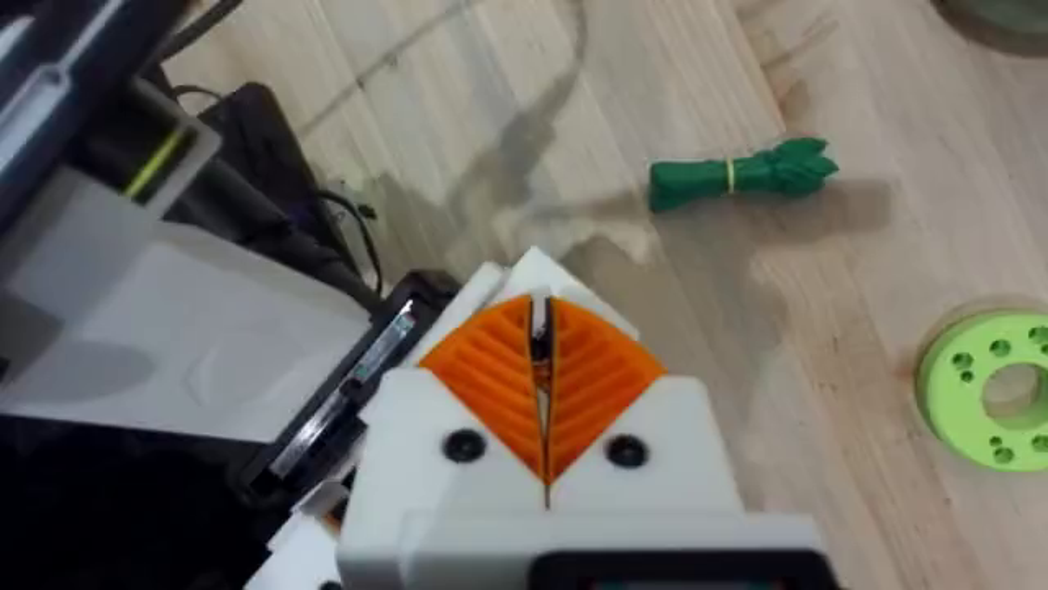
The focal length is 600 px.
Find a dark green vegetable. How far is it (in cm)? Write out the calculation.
Location: (745, 174)
Edges: (646, 184), (833, 162)
Span in pixels = √((833 − 646)² + (184 − 162)²) = 188 px
Physical span ≈ 9.9 cm
Depth = focal length × physical span ÷ span in pixels = 600 × 9.9 ÷ 188 = 31.6 cm
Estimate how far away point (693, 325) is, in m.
0.38
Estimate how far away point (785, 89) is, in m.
0.34
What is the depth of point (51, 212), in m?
0.12
